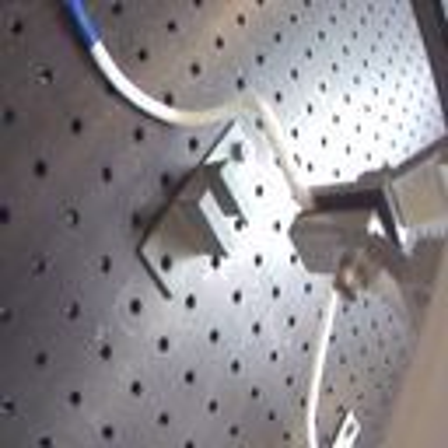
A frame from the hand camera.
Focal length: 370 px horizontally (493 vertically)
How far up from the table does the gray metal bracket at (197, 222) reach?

3cm

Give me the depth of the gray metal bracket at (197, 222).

19cm

